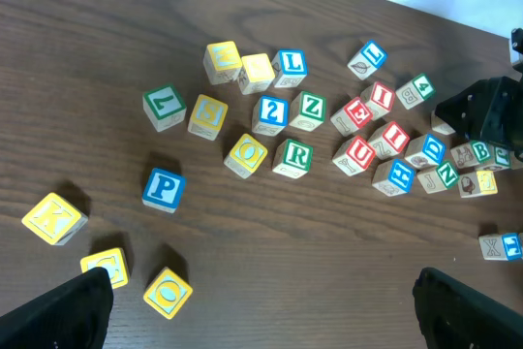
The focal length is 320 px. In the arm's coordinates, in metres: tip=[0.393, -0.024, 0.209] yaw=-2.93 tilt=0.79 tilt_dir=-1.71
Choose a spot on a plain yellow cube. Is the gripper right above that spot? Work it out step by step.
Plain yellow cube: at (113, 261)
Going straight down, the gripper lands at: (183, 269)
Offset right in the picture ≈ -0.057 m
Offset up in the picture ≈ 0.006 m
Picture right, in the arm's axes = (cos(yaw), sin(yaw)) = (cos(-2.93), sin(-2.93)) = (-0.978, -0.210)
Picture up, in the arm's axes = (-sin(yaw), cos(yaw)) = (0.210, -0.978)
Move = offset right · picture right + offset up · picture up = -0.057 · (-0.978, -0.210) + 0.006 · (0.210, -0.978) = (0.057, 0.006) m
New position = tip + move = (0.393, -0.024) + (0.057, 0.006) = (0.450, -0.018) m
Distance to move = √(0.057² + 0.006²) = 0.057 m
Lined up (within 0.02 m)? 0.057 ≥ 0.02, so no
